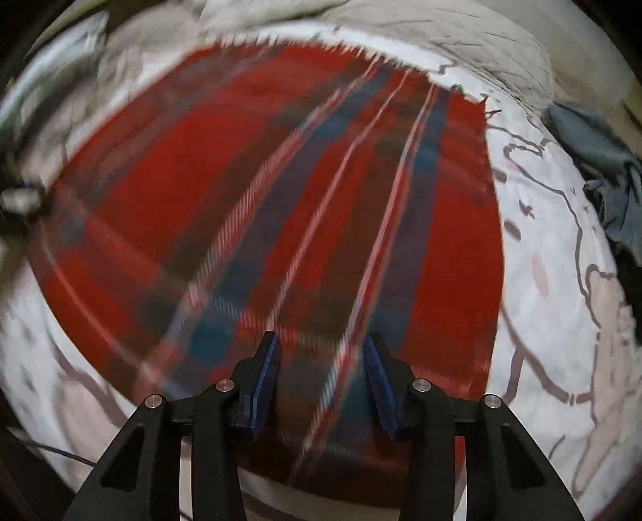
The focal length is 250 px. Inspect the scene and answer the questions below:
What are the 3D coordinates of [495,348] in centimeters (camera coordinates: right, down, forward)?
(13.1, 5.5, 14.7)

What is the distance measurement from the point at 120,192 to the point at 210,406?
203mm

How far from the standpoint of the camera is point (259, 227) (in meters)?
0.153

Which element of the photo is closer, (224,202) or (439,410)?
(439,410)

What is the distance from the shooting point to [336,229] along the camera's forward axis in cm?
15.7

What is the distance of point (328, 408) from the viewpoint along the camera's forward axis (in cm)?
12.0

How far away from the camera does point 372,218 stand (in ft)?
0.534

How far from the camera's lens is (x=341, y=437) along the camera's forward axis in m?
0.115

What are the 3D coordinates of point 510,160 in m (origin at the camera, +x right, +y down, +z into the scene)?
(0.257, -0.157, 0.234)

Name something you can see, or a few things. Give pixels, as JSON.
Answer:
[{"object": "grey garment", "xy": [594, 160]}]

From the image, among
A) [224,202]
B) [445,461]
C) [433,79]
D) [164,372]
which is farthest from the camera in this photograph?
[433,79]

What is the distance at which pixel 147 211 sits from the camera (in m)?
0.150

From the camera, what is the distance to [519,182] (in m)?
0.219

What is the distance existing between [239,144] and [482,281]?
222 millimetres

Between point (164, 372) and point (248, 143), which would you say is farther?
point (248, 143)

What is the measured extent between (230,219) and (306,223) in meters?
0.050

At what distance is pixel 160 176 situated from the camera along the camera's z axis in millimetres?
162

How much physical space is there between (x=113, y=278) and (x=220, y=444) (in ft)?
0.497
